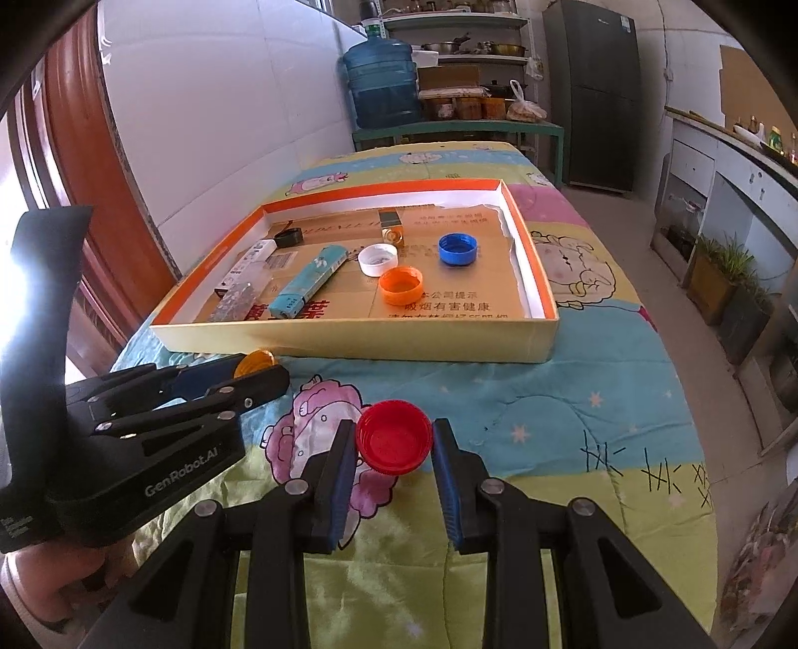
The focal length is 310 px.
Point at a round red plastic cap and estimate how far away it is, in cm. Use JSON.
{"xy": [392, 433], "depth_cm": 12.4}
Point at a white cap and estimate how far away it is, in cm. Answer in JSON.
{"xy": [378, 257], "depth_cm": 24.0}
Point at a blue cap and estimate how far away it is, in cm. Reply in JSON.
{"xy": [455, 248], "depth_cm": 23.3}
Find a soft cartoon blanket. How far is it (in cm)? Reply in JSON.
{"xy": [597, 422], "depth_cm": 12.9}
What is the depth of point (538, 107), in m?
0.803
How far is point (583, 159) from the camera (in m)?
1.480
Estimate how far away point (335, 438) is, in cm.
10.7
